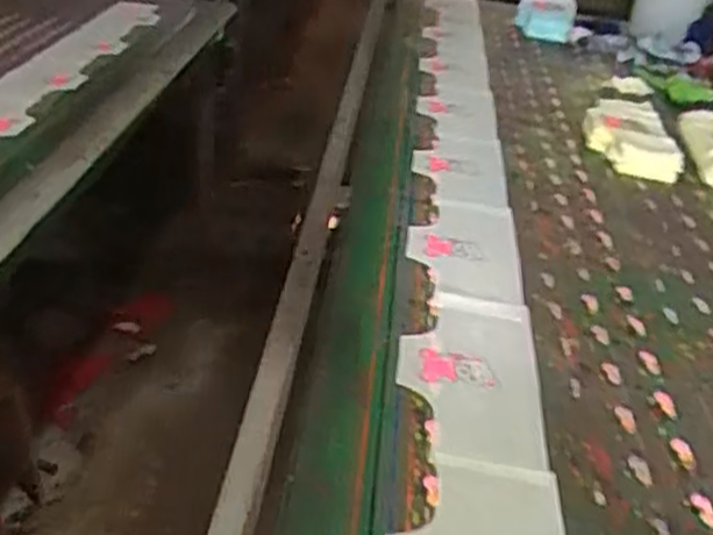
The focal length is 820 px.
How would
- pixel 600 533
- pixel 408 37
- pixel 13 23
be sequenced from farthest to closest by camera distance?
pixel 408 37, pixel 13 23, pixel 600 533

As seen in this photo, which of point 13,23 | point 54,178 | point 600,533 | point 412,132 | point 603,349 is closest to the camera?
point 600,533

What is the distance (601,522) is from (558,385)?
18.4 centimetres

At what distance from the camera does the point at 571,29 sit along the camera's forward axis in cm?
215.0

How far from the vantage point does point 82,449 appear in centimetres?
190.1

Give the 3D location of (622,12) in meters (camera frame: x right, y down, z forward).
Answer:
(0.745, -0.715, 2.333)

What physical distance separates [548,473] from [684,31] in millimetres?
1878

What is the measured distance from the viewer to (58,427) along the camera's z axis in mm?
1917

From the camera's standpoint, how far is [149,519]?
1774mm

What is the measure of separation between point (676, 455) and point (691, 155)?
31.24 inches

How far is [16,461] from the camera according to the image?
1754 millimetres

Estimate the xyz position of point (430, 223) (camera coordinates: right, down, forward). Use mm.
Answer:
(109, -64, 1209)

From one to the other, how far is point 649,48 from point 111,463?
1723mm

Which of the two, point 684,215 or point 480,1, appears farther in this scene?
point 480,1

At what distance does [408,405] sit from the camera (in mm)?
844

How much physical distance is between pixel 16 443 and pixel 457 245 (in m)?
1.152

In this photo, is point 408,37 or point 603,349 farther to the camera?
point 408,37

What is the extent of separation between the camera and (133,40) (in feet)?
5.743

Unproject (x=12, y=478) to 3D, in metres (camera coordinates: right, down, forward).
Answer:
(-0.752, 0.461, 1.746)

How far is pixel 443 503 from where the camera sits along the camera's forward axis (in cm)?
73.4

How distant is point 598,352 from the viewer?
966 millimetres

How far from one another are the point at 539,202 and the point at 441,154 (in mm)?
218

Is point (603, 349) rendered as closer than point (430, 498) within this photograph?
No
